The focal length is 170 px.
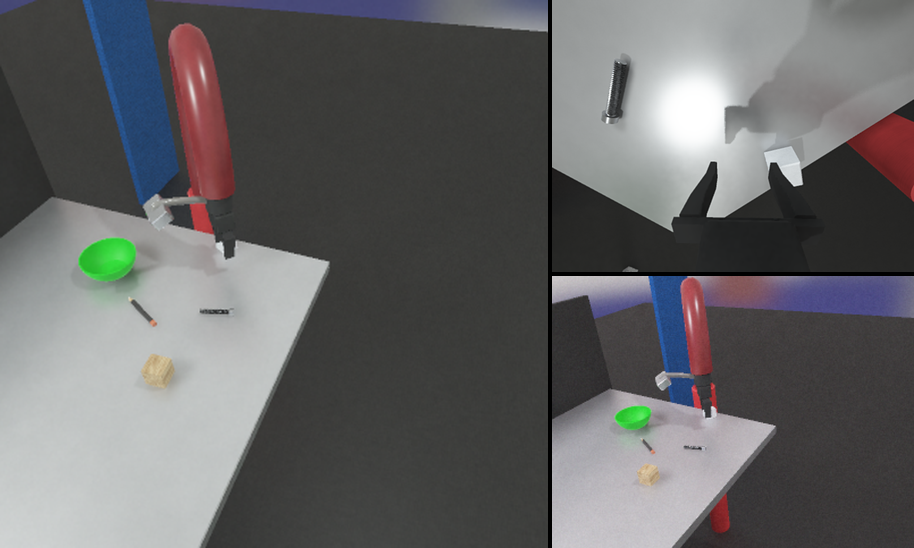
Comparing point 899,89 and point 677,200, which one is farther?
point 677,200

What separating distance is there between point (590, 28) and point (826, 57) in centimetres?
21.5

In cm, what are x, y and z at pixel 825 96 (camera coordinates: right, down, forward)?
(9.7, -4.1, 17.3)

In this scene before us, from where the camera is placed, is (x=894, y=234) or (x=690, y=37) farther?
(x=894, y=234)

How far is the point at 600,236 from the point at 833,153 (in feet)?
7.104

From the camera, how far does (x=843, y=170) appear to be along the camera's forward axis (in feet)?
3.841

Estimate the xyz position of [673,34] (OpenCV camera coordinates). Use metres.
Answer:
(-0.053, -0.091, 0.148)

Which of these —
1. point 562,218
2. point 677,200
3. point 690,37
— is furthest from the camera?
point 562,218

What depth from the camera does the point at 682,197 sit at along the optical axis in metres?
0.249

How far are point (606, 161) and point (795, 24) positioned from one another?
0.869 ft

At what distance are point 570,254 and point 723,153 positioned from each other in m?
2.623

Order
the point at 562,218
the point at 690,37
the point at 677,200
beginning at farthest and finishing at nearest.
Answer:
the point at 562,218 > the point at 677,200 > the point at 690,37

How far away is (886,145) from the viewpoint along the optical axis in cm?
25.0

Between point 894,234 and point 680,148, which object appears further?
point 894,234

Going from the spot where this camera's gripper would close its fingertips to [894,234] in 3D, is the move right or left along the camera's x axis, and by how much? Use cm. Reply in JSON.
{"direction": "right", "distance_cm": 146.8}

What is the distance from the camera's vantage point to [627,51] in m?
0.155

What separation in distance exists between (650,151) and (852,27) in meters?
0.246

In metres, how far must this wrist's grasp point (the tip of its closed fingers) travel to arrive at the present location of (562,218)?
2.110

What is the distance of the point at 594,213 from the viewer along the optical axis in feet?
4.675

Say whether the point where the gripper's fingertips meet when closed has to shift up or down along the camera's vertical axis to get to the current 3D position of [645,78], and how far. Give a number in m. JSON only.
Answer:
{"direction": "up", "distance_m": 0.093}

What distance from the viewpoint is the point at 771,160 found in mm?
189

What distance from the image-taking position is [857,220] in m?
1.434

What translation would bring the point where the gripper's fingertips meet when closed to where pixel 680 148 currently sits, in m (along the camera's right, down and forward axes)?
(-0.075, -0.019, 0.039)

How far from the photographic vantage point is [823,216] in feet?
4.626

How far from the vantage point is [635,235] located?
5.181 ft

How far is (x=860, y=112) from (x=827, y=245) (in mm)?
1965

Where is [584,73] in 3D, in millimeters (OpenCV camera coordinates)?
(-148, -62, 165)
